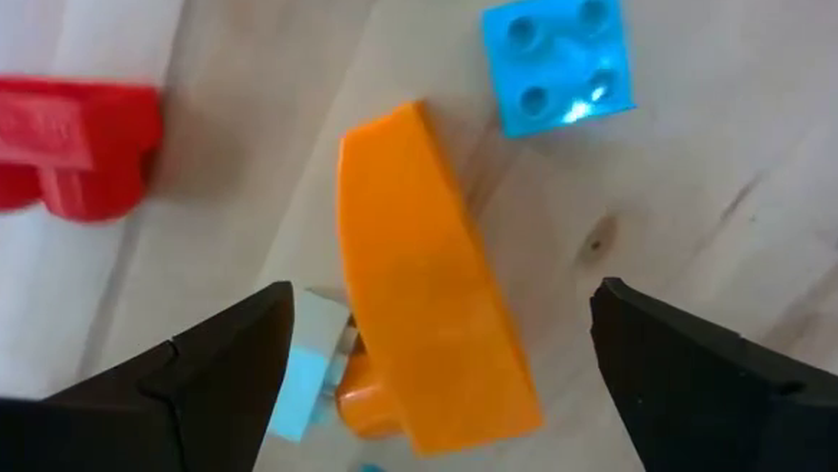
To line the tool tip up with the red block at column 39, row 140, do you move up or down in the image?
a: up
b: down
Answer:
a
To line the tool tip up with the orange block at column 439, row 383, do you move up or down in the image?
a: up
b: down
Answer:
b
To line the tool tip up with the blue block at column 554, row 32, do you move up or down in the image?
a: up
b: down
Answer:
a
In gripper-forward terms, how far away is the orange block at column 439, row 383 from the tips?
Answer:
7 millimetres
Which way should the end effector shift to line up with the blue block at column 554, row 32, left or right?
a: left
b: right
Answer:
b
how far left or right do the fingers have to go to be in line with the red block at column 39, row 140
a: left 105 millimetres
b: right 105 millimetres
Answer:
a
